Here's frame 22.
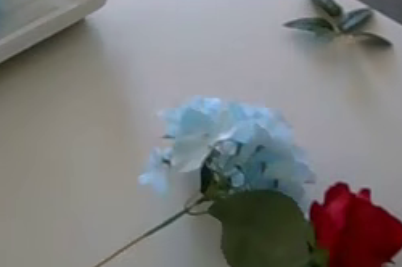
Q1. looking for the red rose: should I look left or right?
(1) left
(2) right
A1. 2

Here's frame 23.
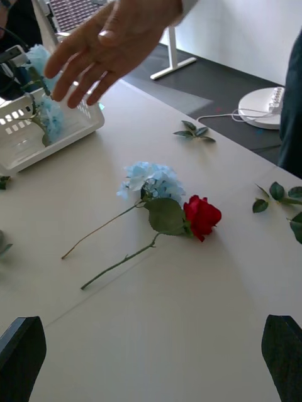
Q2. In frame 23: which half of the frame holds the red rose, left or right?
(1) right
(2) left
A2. 1

